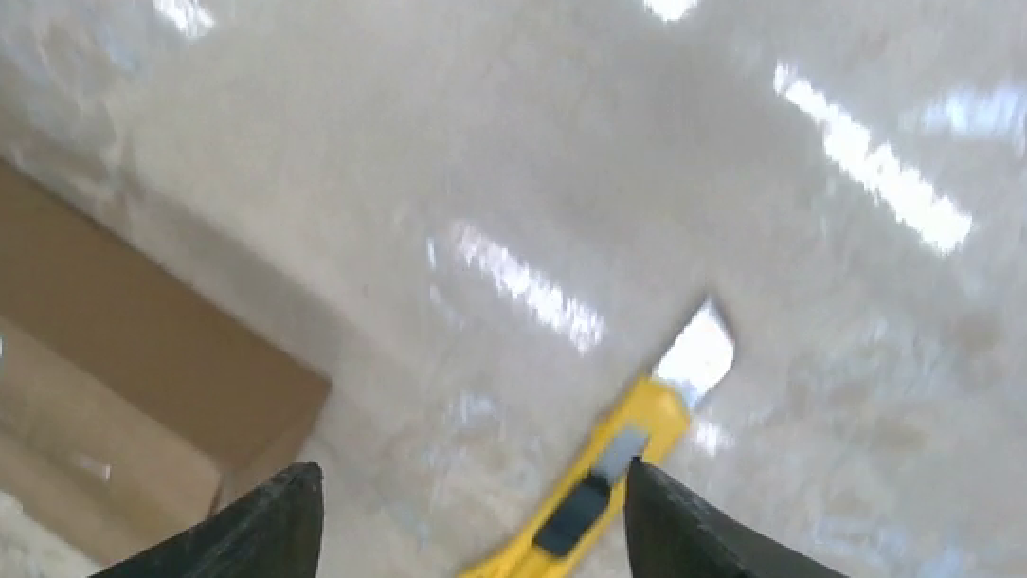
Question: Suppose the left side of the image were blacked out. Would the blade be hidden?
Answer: No

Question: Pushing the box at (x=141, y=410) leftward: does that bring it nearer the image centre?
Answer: No

